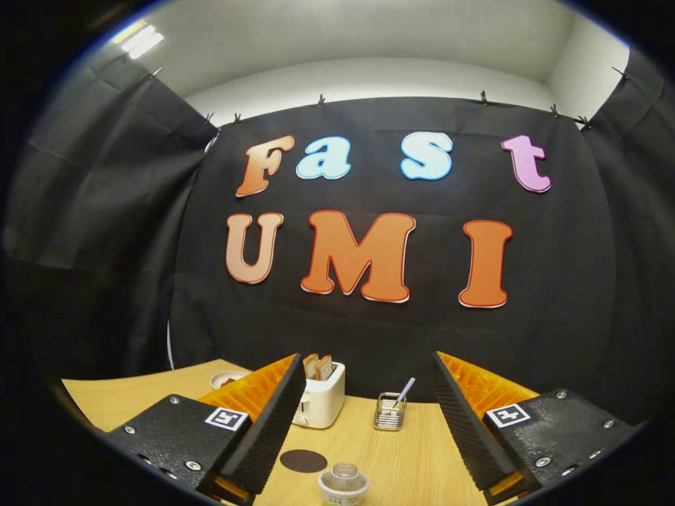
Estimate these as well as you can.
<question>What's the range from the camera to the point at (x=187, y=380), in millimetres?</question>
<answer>580</answer>
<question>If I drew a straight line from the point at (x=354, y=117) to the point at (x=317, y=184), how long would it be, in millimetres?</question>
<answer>415</answer>
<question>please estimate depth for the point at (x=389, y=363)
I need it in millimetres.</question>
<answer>658</answer>
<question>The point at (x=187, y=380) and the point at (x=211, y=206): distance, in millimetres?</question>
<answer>851</answer>
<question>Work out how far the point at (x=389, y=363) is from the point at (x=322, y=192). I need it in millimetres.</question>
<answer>679</answer>
